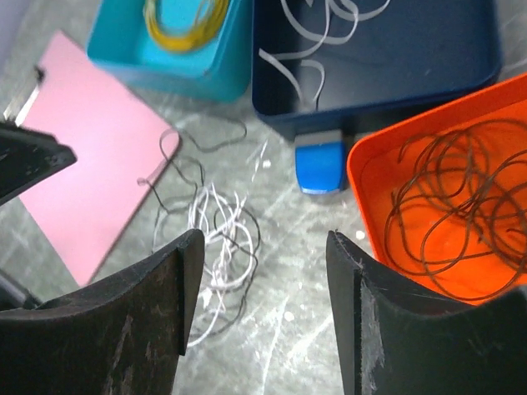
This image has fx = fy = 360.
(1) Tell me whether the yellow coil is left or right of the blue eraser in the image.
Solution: left
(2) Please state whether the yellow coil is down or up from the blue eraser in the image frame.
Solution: up
